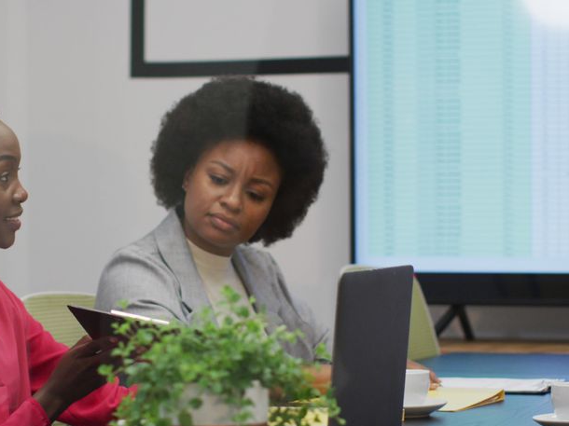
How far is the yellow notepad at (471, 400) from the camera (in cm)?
418.6
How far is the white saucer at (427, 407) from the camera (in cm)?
391.4
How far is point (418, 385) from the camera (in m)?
3.944
